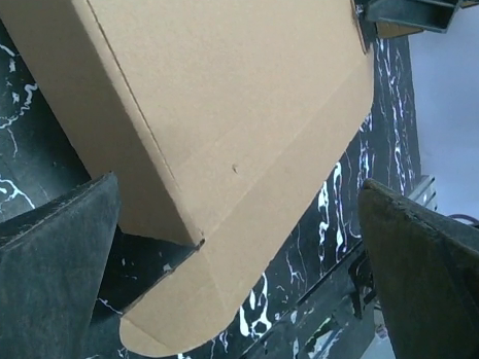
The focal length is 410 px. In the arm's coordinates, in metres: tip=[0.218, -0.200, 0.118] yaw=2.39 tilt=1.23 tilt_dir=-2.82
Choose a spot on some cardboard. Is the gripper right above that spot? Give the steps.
Cardboard: pixel (180, 22)
Spot straight below the gripper: (153, 185)
Error right in the picture ≈ 0.008 m
Error up in the picture ≈ 0.075 m
Picture right, in the arm's axes = (cos(yaw), sin(yaw)) = (cos(2.39), sin(2.39)) = (-0.731, 0.683)
Picture up, in the arm's axes = (-sin(yaw), cos(yaw)) = (-0.683, -0.731)
Move = error right · picture right + error up · picture up = 0.008 · (-0.731, 0.683) + 0.075 · (-0.683, -0.731) = (-0.057, -0.049) m
New position = tip + move = (0.218, -0.200) + (-0.057, -0.049) = (0.161, -0.249) m
Distance to move = √((-0.057)² + (-0.049)²) = 0.075 m
Lined up (within 0.02 m)? 0.075 ≥ 0.02, so no
